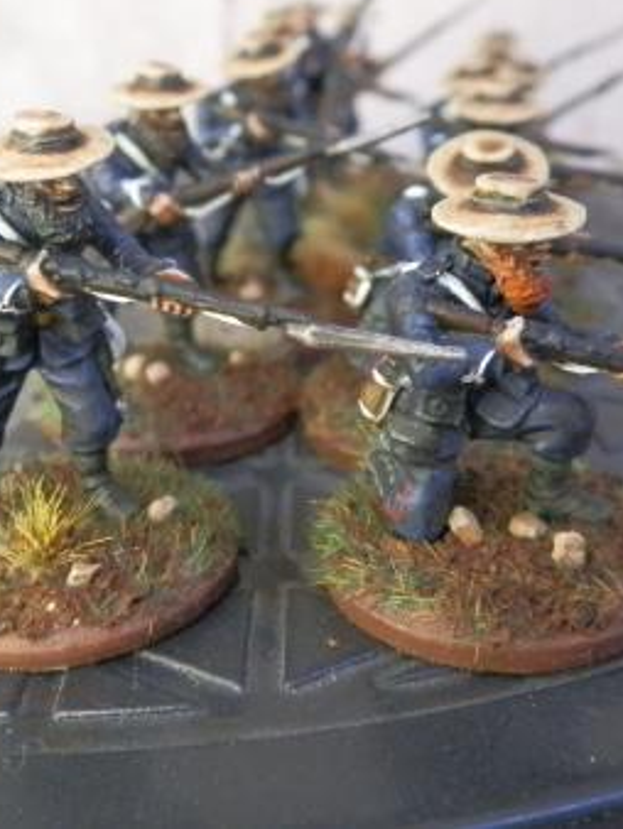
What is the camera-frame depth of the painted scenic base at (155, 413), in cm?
10.5
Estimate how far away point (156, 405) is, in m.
0.103
